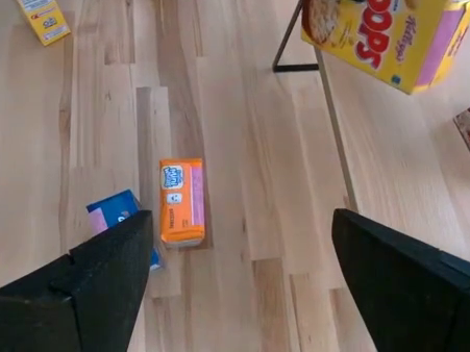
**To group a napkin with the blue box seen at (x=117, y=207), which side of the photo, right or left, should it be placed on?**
left

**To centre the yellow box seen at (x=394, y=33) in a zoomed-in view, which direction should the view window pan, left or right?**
right

